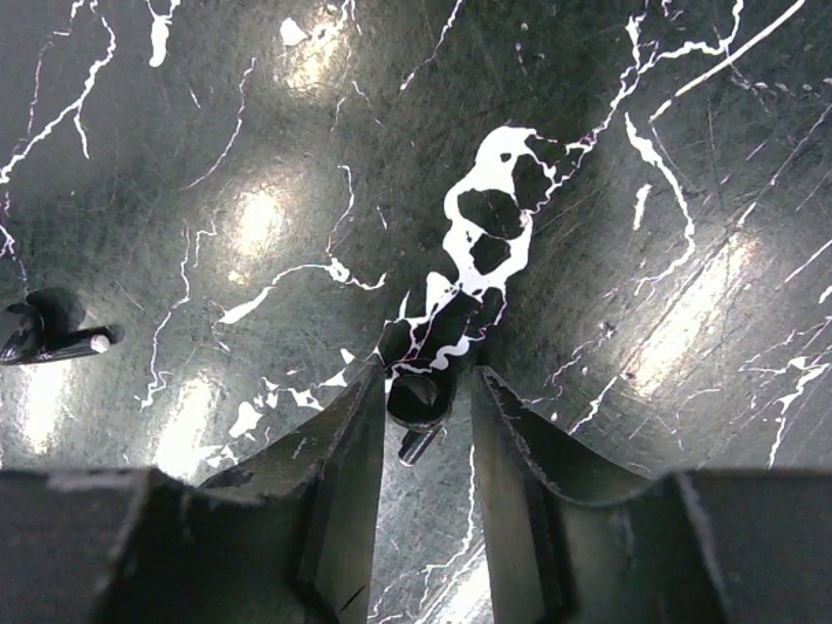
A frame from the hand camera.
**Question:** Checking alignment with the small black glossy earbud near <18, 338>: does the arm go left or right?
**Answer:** left

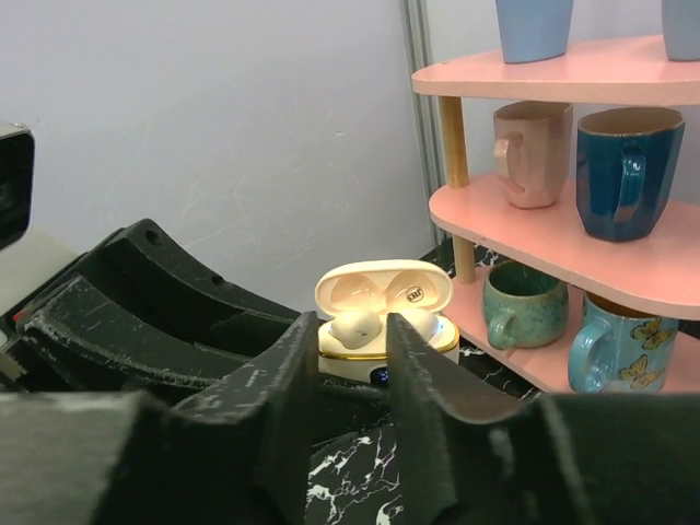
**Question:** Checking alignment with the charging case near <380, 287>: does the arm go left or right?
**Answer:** right

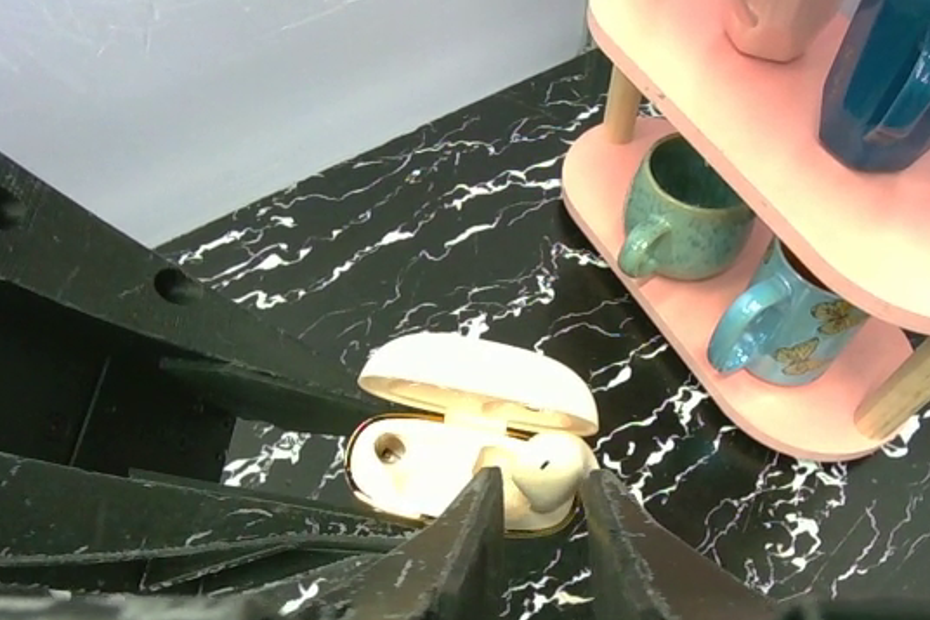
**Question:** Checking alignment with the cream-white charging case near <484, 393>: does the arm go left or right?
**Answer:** left

